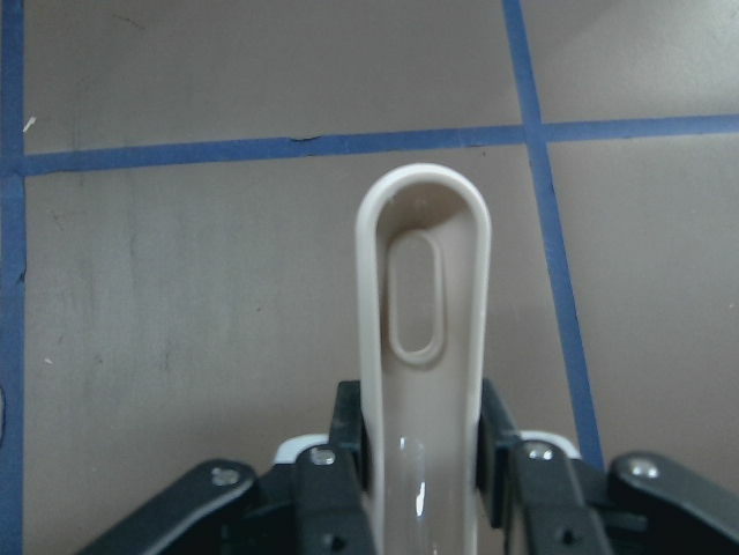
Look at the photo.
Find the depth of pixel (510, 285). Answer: Somewhere near 9.6 inches.
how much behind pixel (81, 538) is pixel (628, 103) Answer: Pixel (628, 103) is 2.4 inches farther back.
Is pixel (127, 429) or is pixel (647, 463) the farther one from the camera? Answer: That's pixel (127, 429).
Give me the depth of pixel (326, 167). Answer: Estimated at 9.8 inches.
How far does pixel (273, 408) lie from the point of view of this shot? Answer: It's about 8.9 inches away.
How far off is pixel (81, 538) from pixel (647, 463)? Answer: Best guess: 8.2 inches.
